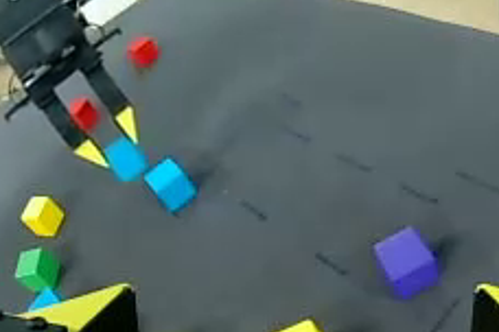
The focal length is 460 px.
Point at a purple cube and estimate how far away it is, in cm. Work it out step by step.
Pixel: (405, 261)
Endpoints: (384, 275), (430, 249)
Size in the image = √((430 - 384)² + (275 - 249)²) = 53 px
Real size ≈ 3.2 cm
Distance from the camera = focal length × real size / size in the image = 460 × 3.2 / 53 = 27.8 cm
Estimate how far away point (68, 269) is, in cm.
38.0
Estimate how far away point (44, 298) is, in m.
0.32
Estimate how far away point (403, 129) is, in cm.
39.9
